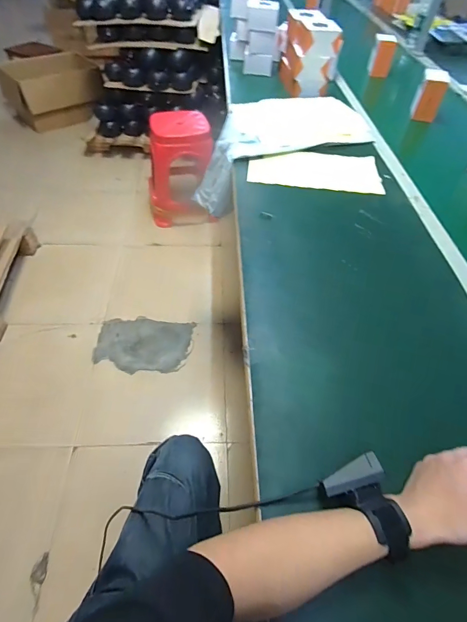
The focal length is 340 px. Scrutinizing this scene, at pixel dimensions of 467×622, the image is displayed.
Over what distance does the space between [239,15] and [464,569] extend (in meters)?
1.470

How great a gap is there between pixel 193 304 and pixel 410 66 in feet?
4.563

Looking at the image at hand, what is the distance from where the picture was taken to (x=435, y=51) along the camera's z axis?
1438mm

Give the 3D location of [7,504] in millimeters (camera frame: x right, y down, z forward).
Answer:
(-636, 544, 966)

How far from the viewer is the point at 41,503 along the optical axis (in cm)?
97.6

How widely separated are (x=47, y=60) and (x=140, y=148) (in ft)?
2.437

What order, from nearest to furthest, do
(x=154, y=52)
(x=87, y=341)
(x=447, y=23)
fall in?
(x=87, y=341) → (x=447, y=23) → (x=154, y=52)

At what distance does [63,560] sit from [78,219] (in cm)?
145.2

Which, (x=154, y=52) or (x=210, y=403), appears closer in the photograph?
(x=210, y=403)

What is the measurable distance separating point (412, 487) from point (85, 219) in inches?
71.25

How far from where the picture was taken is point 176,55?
1.777m

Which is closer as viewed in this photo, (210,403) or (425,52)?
(210,403)

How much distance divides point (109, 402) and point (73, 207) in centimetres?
113.0

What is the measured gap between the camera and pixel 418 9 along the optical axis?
4.677ft

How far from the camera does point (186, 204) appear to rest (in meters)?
1.728

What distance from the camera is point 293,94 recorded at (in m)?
1.061

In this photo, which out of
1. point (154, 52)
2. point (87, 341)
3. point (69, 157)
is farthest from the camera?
point (69, 157)

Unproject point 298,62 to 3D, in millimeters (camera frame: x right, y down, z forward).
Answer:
(192, -732, 1009)

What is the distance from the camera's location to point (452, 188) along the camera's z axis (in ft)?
3.046

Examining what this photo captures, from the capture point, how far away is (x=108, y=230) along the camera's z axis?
5.628 feet

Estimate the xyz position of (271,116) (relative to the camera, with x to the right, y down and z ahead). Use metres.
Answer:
(0.103, -0.520, 0.918)

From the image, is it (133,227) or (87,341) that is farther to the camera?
(133,227)

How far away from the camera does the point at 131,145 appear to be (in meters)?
2.016
